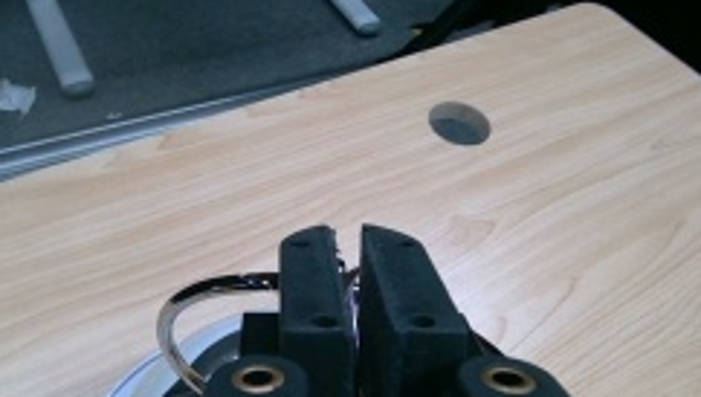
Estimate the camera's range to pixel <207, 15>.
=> Somewhere near 1.64 meters.
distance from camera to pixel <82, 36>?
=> I'd say 1.50 meters.
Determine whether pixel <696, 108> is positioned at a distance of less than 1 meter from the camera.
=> yes
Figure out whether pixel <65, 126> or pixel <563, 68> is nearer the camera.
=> I'd say pixel <563, 68>.
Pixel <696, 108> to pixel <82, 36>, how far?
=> It comes to 1.37 meters.
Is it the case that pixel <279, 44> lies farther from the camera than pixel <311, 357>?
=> yes
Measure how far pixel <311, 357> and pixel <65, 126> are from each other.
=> Best guess: 1.39 meters.
